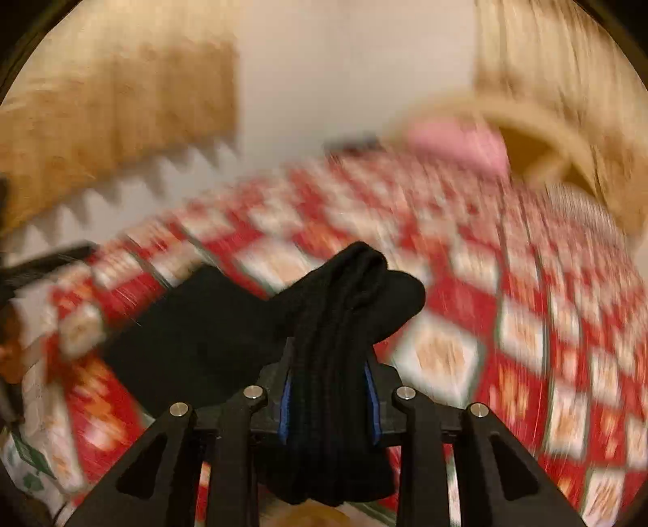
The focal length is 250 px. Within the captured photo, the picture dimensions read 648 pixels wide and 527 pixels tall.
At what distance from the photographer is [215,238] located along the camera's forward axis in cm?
37.8

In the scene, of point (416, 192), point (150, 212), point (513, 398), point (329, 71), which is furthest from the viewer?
point (329, 71)

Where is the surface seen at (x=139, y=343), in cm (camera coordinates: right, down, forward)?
(-18.5, 6.4, 18.9)

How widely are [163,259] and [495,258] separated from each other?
0.542m

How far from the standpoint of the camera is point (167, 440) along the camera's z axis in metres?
0.049

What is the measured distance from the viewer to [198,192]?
1.220 metres

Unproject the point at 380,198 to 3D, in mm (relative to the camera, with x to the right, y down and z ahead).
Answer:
(123, -184, 542)

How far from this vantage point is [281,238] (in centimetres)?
38.2

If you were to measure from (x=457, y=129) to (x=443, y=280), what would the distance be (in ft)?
3.929

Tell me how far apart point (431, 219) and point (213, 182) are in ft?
4.155

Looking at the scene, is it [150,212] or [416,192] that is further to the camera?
[150,212]

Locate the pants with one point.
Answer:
(344, 308)

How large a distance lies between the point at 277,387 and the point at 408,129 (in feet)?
5.972

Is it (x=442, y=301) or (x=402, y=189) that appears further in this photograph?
(x=402, y=189)

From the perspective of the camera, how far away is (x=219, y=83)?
90.2cm

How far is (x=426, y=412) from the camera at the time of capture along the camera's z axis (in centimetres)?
6.5

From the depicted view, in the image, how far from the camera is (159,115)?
2.462 ft

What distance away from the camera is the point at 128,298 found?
0.254 m
